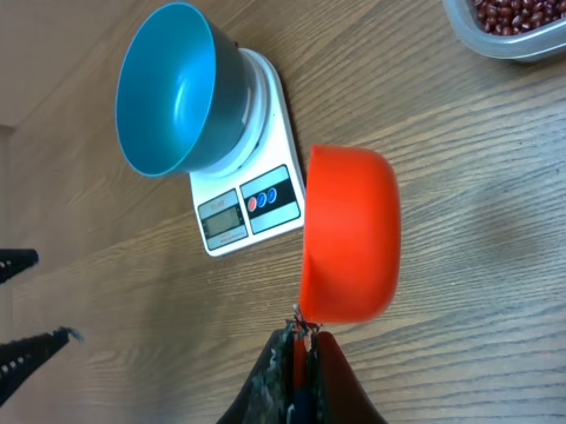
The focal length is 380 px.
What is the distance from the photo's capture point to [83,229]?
0.698m

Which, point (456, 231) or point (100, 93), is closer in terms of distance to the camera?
point (456, 231)

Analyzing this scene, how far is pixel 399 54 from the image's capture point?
0.326m

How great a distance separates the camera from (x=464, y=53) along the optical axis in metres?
0.291

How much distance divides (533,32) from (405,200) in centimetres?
15.2

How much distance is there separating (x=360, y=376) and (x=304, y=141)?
22.9cm

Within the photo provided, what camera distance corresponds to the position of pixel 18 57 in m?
0.717

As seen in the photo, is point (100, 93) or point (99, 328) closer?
point (99, 328)

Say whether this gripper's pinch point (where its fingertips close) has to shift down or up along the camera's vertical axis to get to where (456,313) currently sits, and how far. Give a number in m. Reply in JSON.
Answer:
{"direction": "down", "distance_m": 0.044}

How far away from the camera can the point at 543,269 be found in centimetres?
24.9

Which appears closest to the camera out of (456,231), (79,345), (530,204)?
(530,204)

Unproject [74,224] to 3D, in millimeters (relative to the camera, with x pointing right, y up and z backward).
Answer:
(-377, -22, -723)

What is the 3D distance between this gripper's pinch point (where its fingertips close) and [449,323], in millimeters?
234

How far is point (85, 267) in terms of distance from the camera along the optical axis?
0.686 metres

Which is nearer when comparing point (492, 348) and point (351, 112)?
point (492, 348)

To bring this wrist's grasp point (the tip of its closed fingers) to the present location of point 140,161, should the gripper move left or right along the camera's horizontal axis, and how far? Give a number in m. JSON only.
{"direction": "left", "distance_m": 0.153}

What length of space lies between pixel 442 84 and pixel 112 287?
55.8 centimetres

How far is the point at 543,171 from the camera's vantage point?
0.252m

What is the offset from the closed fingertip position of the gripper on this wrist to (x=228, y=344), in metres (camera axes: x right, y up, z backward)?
(-0.069, -0.118, -0.352)

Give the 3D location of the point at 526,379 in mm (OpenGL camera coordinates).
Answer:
(169, -117, -252)

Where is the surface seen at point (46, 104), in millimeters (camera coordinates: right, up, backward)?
(-498, 229, -843)

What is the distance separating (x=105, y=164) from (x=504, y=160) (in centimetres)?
60.3

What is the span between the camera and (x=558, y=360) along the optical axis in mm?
241

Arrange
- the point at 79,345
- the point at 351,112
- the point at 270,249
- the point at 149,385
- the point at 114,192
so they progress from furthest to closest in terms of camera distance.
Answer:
the point at 79,345 → the point at 114,192 → the point at 149,385 → the point at 270,249 → the point at 351,112

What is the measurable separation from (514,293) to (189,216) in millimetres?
380

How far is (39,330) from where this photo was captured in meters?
0.800

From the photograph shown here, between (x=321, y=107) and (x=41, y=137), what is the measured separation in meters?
0.725
